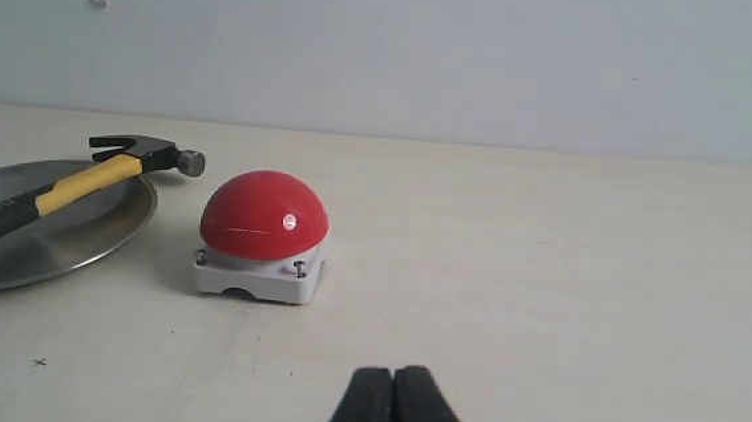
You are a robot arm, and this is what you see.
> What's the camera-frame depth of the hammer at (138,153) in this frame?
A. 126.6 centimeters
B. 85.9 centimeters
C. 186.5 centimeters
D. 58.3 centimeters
D.
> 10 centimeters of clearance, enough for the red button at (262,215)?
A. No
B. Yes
B.
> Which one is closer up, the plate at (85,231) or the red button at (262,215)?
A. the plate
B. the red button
B.
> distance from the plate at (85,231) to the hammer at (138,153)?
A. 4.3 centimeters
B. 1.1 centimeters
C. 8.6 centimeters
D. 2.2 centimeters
C.
